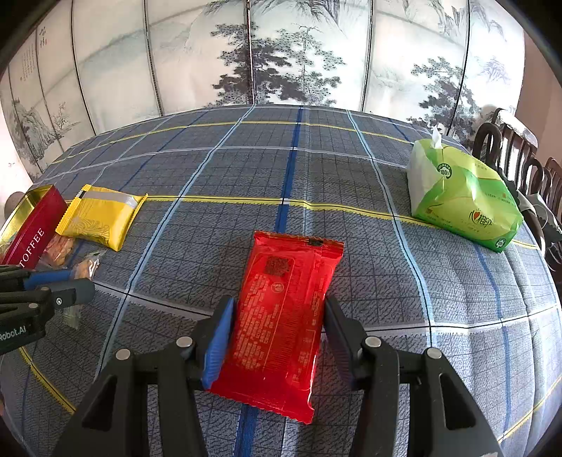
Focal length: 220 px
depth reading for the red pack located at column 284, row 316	106 millimeters
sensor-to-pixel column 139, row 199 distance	193 millimeters
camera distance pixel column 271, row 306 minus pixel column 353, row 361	44 millimeters
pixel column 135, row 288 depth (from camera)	132 millimeters
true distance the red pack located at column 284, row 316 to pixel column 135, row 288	112 millimeters
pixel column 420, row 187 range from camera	164 millimeters
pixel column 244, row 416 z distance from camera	83 millimeters
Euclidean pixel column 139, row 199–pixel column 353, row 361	232 millimeters
